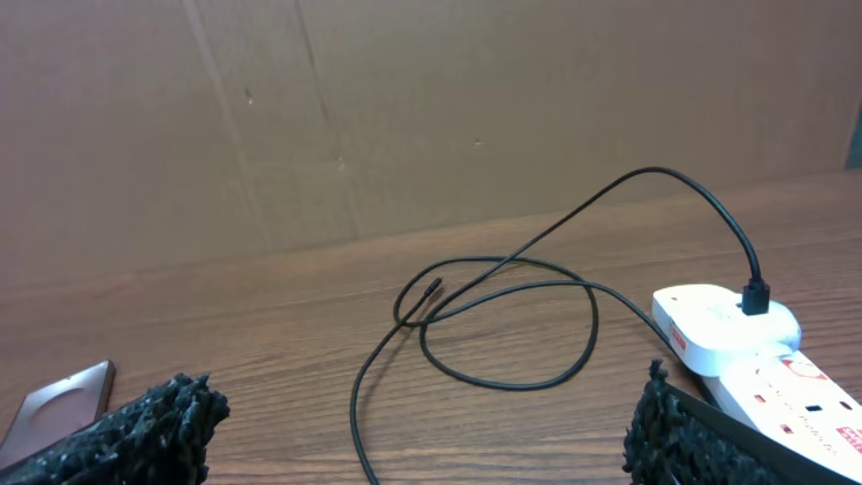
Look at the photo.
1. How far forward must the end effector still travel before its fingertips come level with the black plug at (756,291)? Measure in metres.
0.172 metres.
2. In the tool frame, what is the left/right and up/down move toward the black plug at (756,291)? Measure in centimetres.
21.2 centimetres to the right and 7.6 centimetres down.
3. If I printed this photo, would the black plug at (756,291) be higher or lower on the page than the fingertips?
Higher.
